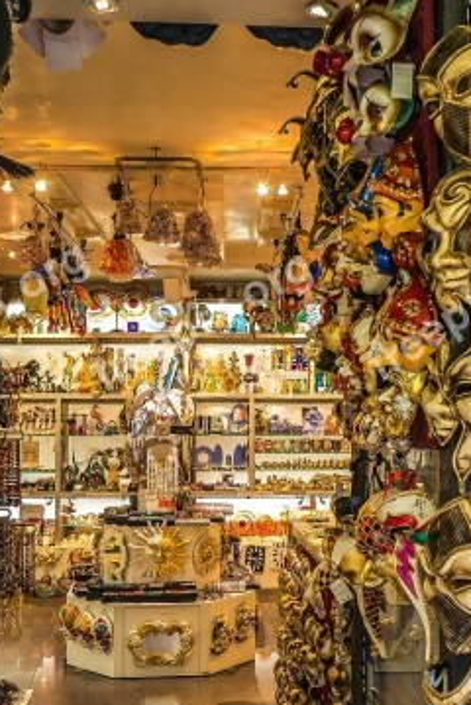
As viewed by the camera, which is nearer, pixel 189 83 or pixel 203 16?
pixel 203 16

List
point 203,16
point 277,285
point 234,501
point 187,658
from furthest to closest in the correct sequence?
point 234,501 > point 187,658 > point 277,285 > point 203,16

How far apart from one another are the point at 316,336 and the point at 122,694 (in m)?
3.38

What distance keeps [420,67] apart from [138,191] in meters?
3.60

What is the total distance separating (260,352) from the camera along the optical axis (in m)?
8.49

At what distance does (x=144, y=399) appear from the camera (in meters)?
6.45

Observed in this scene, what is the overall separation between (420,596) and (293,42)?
5.46 feet

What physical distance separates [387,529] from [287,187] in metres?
3.65

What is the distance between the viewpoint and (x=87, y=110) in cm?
382

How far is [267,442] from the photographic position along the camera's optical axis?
8.22 meters

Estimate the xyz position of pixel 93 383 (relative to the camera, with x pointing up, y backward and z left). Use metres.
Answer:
(-0.34, -8.32, 1.50)

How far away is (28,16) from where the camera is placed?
6.93ft

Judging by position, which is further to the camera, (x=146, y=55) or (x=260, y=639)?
(x=260, y=639)

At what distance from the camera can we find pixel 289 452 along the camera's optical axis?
27.1 ft

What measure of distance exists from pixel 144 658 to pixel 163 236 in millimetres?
2834

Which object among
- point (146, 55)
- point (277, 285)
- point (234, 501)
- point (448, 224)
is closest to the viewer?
point (448, 224)

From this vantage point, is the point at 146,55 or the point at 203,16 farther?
the point at 146,55

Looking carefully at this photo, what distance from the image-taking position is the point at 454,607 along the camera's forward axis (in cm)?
136

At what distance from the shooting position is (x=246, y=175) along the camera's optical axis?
4776mm

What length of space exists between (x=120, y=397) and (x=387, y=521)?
692cm

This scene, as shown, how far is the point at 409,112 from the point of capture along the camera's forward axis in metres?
1.66

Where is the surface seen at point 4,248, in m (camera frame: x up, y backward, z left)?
(0.90, -6.93, 2.00)

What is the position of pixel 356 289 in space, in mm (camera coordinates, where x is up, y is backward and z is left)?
(168, -2111, -325)
